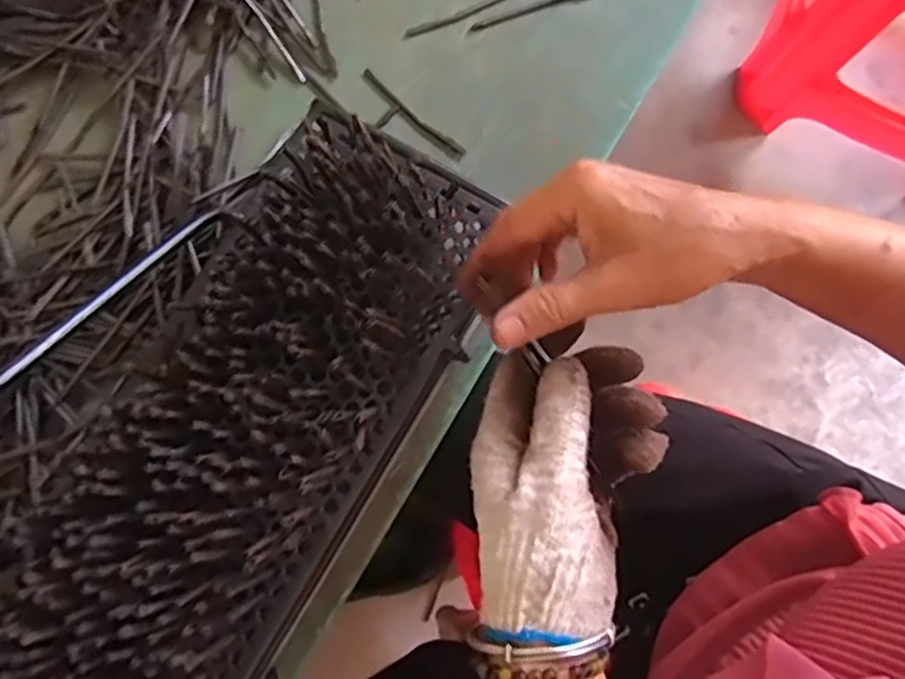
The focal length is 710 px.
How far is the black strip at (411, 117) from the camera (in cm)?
49.5
